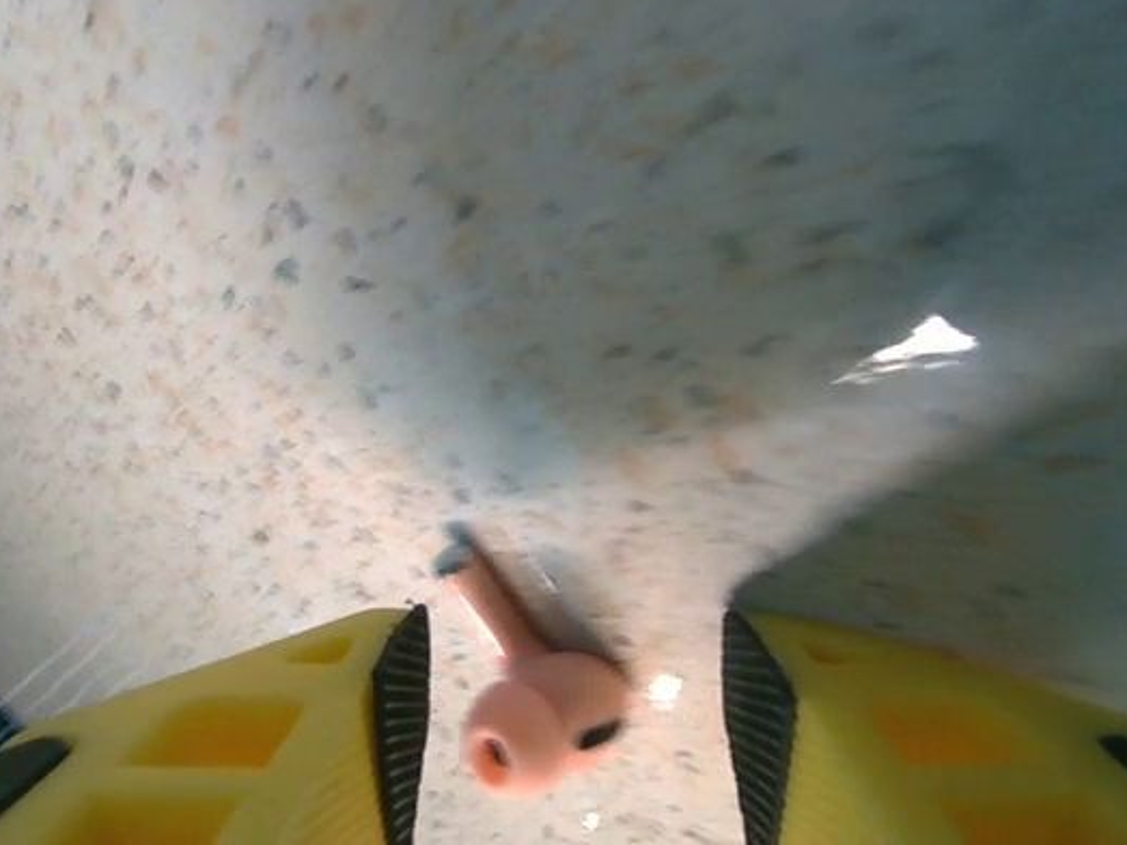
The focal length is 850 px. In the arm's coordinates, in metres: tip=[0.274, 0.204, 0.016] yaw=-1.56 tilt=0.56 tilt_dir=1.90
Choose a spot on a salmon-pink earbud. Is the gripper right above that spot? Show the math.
Salmon-pink earbud: pixel (537, 705)
Spot straight below the gripper: (618, 588)
Error right in the picture: about -0.004 m
Error up in the picture: about -0.011 m
Picture right, in the arm's axes = (cos(yaw), sin(yaw)) = (cos(-1.56), sin(-1.56)) = (0.011, -1.000)
Picture up, in the arm's axes = (-sin(yaw), cos(yaw)) = (1.000, 0.011)
Move = error right * picture right + error up * picture up = -0.004 * (0.011, -1.000) + (-0.011) * (1.000, 0.011) = (-0.011, 0.004) m
Goal = tip + move = (0.274, 0.204) + (-0.011, 0.004) = (0.263, 0.208) m
Length of the move = sqrt((-0.011)^2 + 0.004^2) = 0.012 m
Lined up (within 0.02 m)? 0.012 < 0.02, so yes
